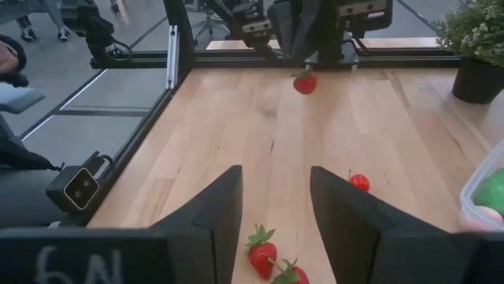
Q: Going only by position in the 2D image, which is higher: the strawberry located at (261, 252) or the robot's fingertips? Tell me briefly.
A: In the 2D image, the robot's fingertips appear higher than the strawberry located at (261, 252).
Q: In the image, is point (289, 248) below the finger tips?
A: Yes.
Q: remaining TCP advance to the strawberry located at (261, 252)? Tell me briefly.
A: Approx. 11.4 centimetres.
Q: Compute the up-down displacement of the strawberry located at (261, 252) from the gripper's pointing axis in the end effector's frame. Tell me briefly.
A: 14.7 centimetres down in the tool frame.
